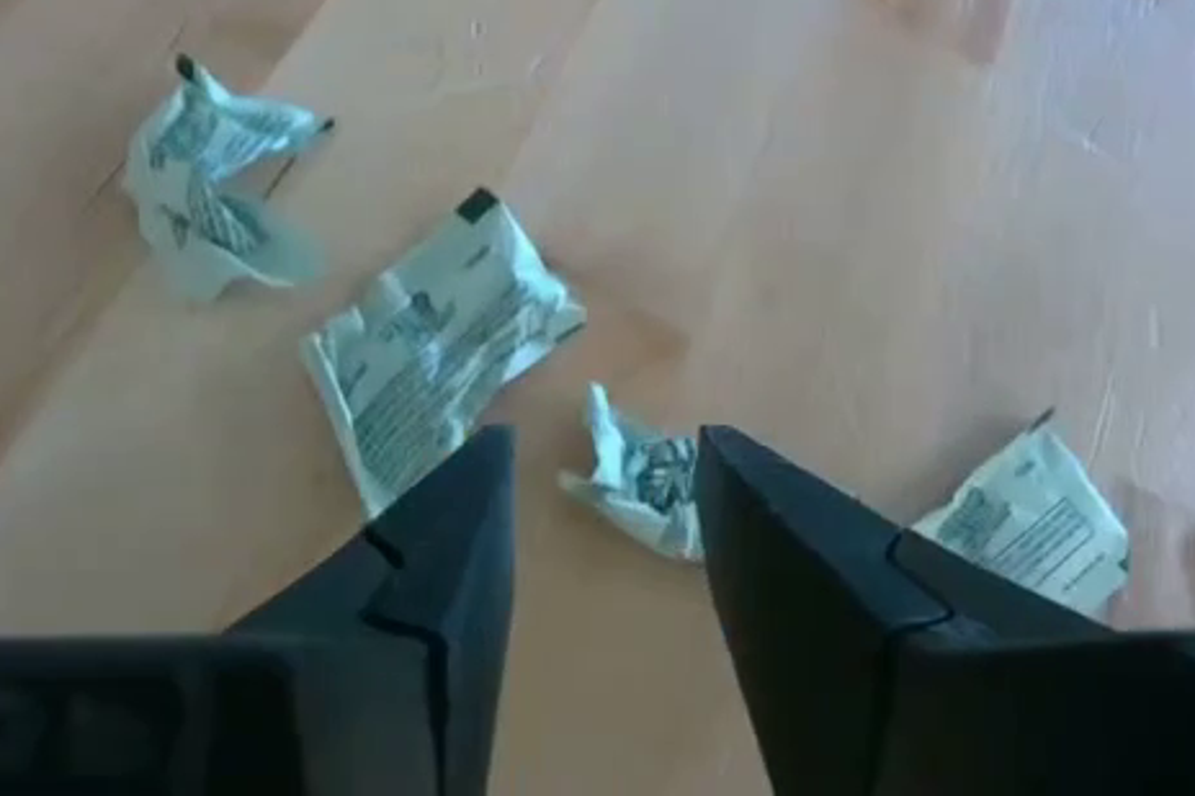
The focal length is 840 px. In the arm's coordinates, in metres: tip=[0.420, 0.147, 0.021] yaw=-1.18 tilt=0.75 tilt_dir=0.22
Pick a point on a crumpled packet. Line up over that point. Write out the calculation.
Crumpled packet: at (634, 470)
Spot straight below the gripper: (599, 494)
Offset right in the image ≈ 0.006 m
Offset up in the image ≈ 0.004 m
Image right, in the arm's axes = (cos(yaw), sin(yaw)) = (cos(-1.18), sin(-1.18)) = (0.381, -0.925)
Image up, in the arm's axes = (-sin(yaw), cos(yaw)) = (0.925, 0.381)
Move = offset right · image right + offset up · image up = 0.006 · (0.381, -0.925) + 0.004 · (0.925, 0.381) = (0.006, -0.004) m
New position = tip + move = (0.420, 0.147) + (0.006, -0.004) = (0.426, 0.143) m
Distance to move = √(0.006² + (-0.004)²) = 0.007 m
Lined up before the move (within 0.02 m)? 0.007 < 0.02, so yes
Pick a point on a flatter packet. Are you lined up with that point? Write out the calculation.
Flatter packet: at (428, 354)
Spot straight below the gripper: (599, 494)
Offset right in the image ≈ -0.026 m
Offset up in the image ≈ 0.021 m
Image right, in the arm's axes = (cos(yaw), sin(yaw)) = (cos(-1.18), sin(-1.18)) = (0.381, -0.925)
Image up, in the arm's axes = (-sin(yaw), cos(yaw)) = (0.925, 0.381)
Move = offset right · image right + offset up · image up = -0.026 · (0.381, -0.925) + 0.021 · (0.925, 0.381) = (0.010, 0.032) m
New position = tip + move = (0.420, 0.147) + (0.010, 0.032) = (0.430, 0.179) m
Distance to move = √(0.010² + 0.032²) = 0.034 m
Lined up (within 0.02 m)? 0.034 ≥ 0.02, so no
